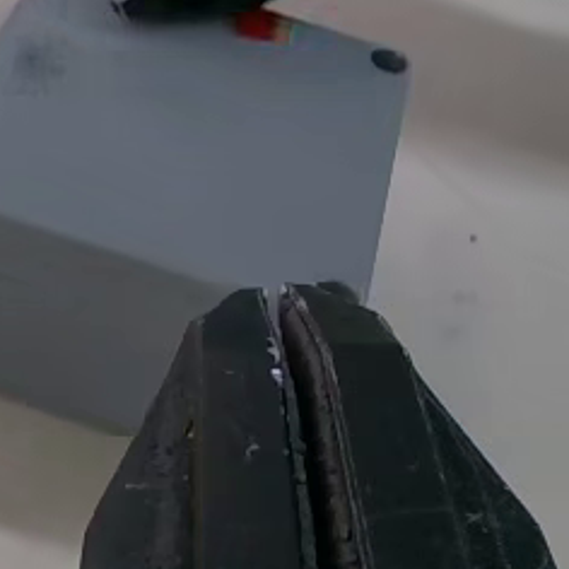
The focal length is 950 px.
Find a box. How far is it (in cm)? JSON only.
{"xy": [121, 172], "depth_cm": 15.6}
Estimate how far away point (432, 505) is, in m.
0.064
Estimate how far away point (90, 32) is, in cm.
17.4
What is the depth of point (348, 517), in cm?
6.3
